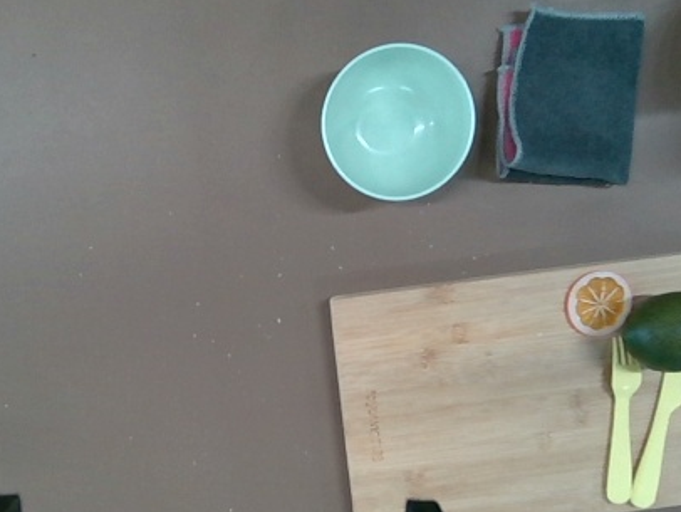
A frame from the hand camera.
the orange slice width estimate - 55 millimeters.
the green bowl grip opening - 119 millimeters.
